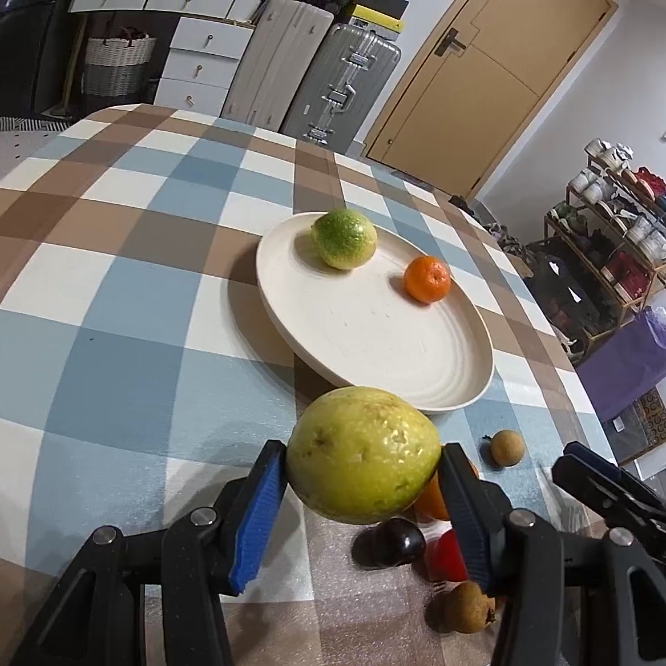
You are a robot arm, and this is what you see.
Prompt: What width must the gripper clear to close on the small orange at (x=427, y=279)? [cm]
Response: 4.4cm

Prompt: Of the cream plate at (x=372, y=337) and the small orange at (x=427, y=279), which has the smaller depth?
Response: The cream plate

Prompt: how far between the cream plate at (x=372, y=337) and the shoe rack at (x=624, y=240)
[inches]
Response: 58.6in

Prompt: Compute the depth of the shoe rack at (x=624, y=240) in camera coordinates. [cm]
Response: 112.5cm

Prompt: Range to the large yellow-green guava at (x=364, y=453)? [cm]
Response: 9.8cm

